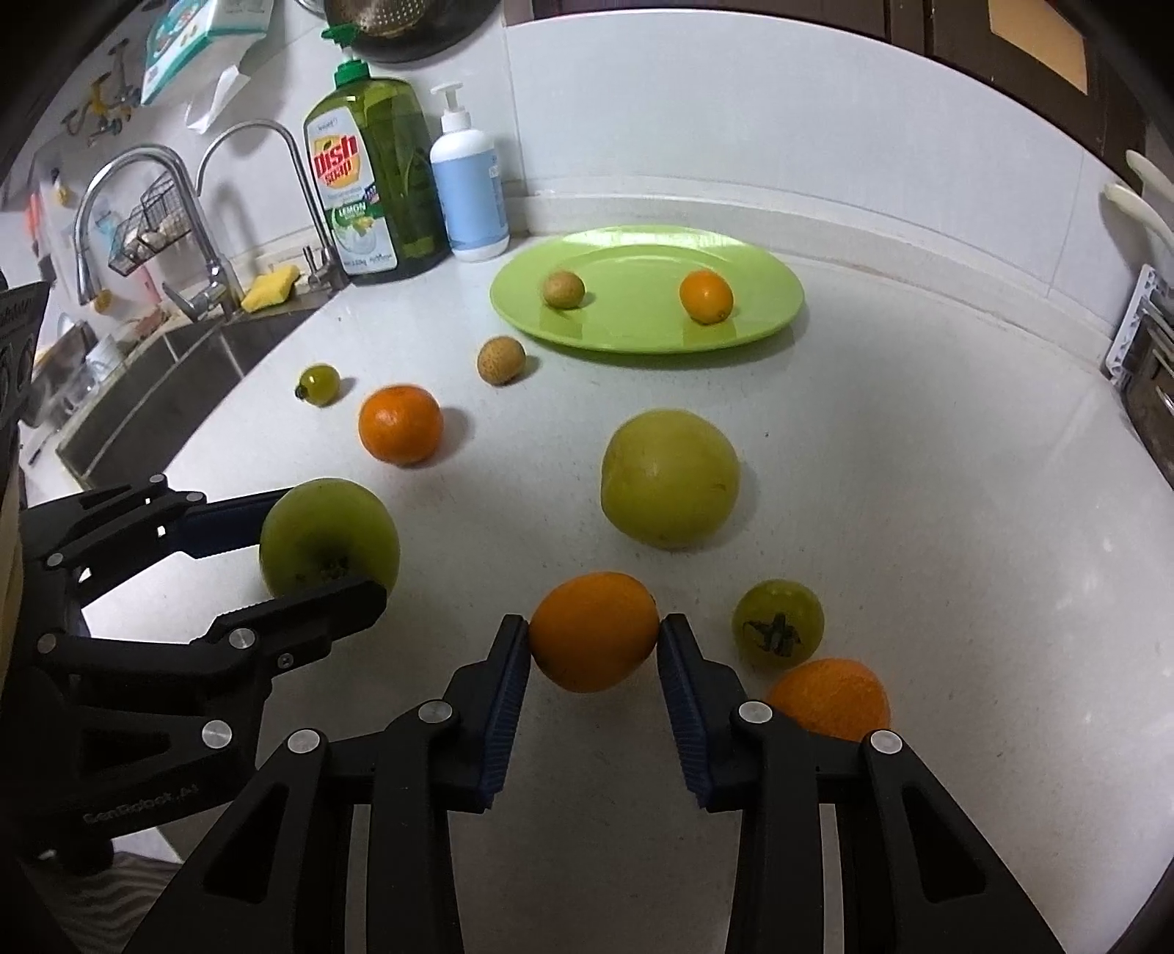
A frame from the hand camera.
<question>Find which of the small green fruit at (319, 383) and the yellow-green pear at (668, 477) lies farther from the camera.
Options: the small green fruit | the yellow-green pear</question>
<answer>the small green fruit</answer>
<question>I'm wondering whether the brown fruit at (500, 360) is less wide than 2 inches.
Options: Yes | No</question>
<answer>Yes</answer>
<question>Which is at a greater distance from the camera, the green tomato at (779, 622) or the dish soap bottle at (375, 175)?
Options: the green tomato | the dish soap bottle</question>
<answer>the dish soap bottle</answer>
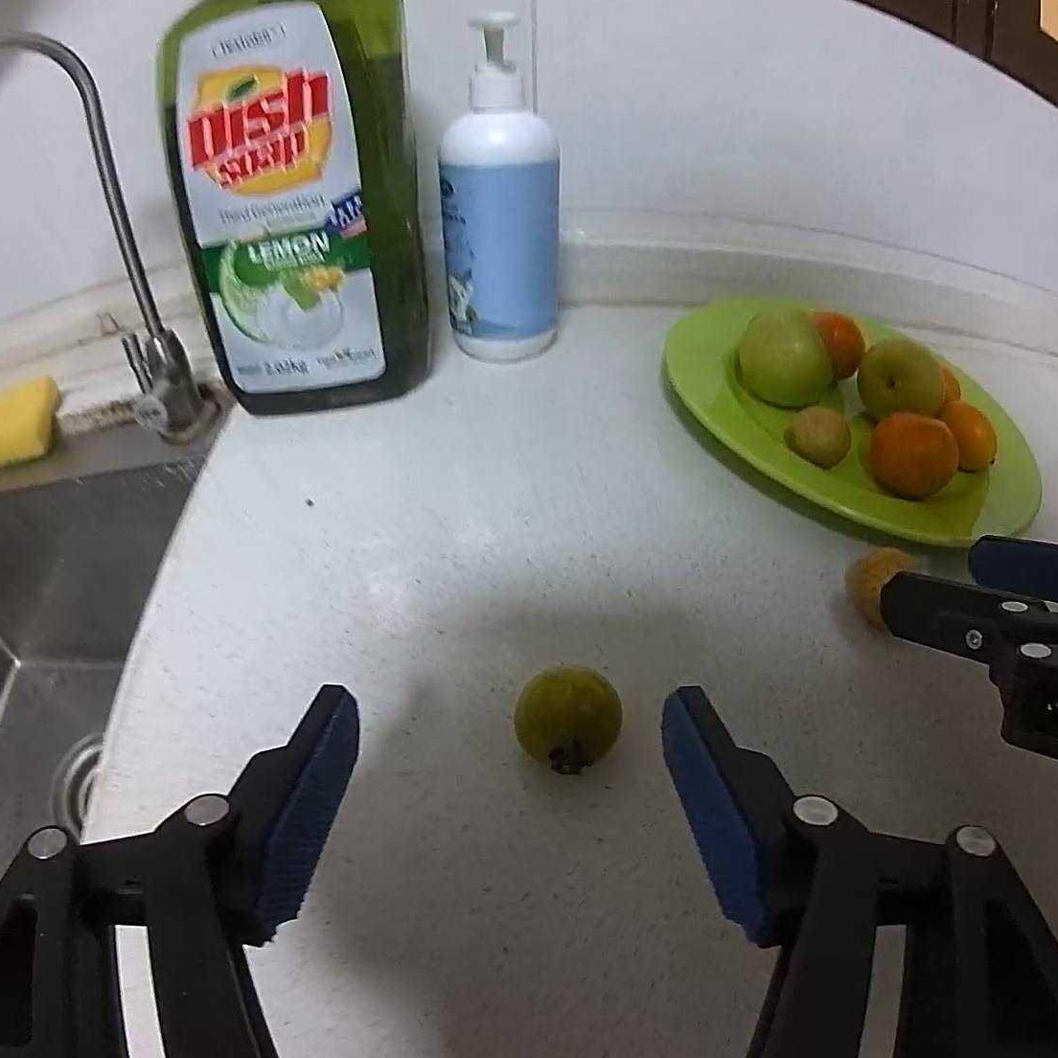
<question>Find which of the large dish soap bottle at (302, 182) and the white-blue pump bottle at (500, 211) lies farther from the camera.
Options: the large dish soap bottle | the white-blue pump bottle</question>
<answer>the white-blue pump bottle</answer>
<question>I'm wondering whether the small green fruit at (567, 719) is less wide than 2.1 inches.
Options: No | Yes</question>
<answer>Yes</answer>
